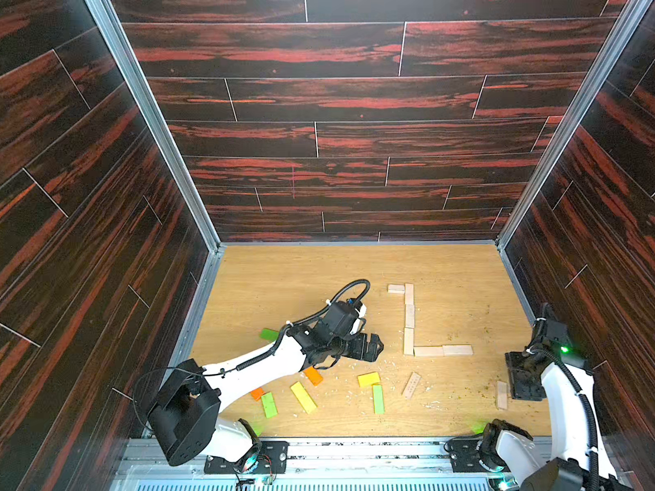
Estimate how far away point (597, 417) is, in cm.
45.2
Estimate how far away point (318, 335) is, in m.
0.65
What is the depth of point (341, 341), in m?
0.68
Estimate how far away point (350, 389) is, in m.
0.86
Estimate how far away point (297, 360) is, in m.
0.56
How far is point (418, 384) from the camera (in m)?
0.86
